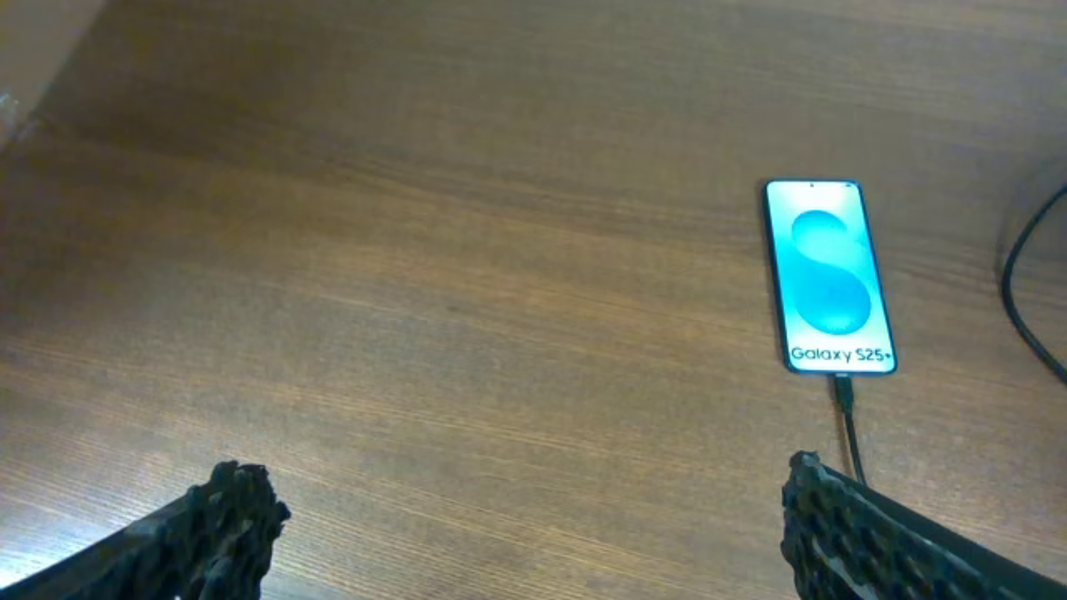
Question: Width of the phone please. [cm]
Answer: 7.9 cm.

